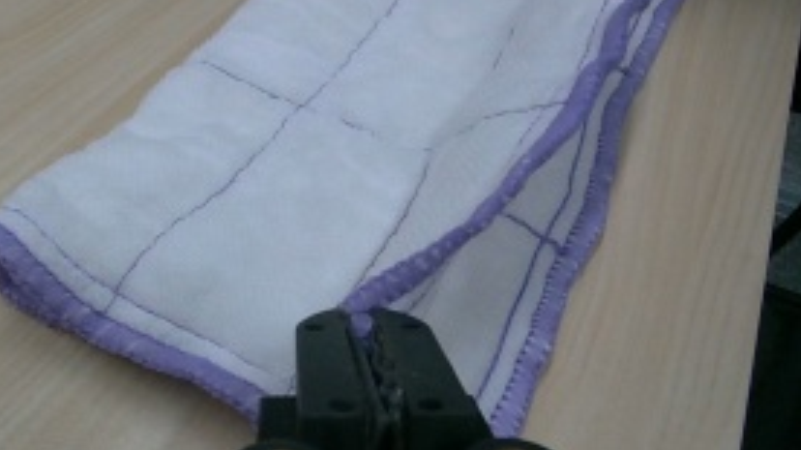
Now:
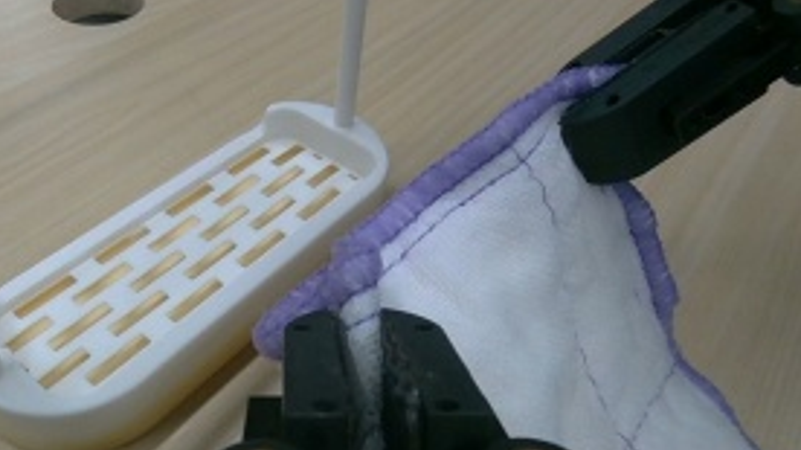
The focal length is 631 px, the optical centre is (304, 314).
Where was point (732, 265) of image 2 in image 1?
out of view
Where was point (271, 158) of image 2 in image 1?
out of view
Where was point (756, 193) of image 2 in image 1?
out of view
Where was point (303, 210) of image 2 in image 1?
out of view
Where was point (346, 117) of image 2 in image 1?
out of view
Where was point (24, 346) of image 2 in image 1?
out of view
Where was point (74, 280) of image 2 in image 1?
out of view
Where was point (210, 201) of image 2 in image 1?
out of view
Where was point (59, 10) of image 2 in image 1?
out of view
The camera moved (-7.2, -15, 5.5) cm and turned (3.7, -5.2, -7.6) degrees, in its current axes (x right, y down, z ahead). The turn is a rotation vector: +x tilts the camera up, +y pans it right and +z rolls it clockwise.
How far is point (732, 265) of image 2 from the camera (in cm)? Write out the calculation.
In image 1: out of view, so can't triangulate
Depth by eye: about 24.4 cm
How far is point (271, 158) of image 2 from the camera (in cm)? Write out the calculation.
In image 1: out of view, so can't triangulate
Depth by eye: about 24.8 cm
